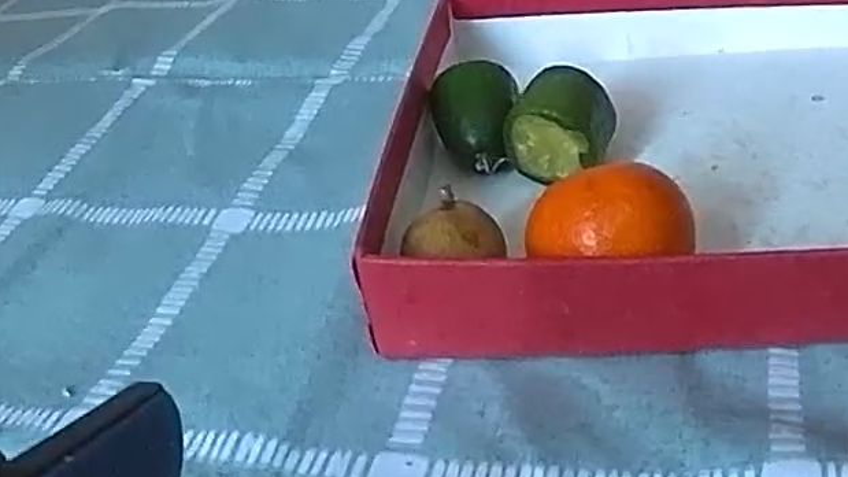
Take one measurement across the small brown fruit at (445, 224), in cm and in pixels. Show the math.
Physical size ≈ 2.4 cm
Edges: (412, 223), (499, 226)
Size in pixels = √((499 − 412)² + (226 − 223)²) = 87 px
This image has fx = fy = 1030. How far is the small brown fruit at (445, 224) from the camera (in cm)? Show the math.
Distance from the camera = focal length × physical size ÷ size in pixels = 1030 × 2.4 ÷ 87 = 28.4 cm
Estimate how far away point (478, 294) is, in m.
0.25
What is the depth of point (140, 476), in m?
0.12
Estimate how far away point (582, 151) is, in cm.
31.8
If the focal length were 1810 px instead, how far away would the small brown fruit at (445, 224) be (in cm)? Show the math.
Distance from the camera = focal length × physical size ÷ size in pixels = 1810 × 2.4 ÷ 87 = 49.9 cm
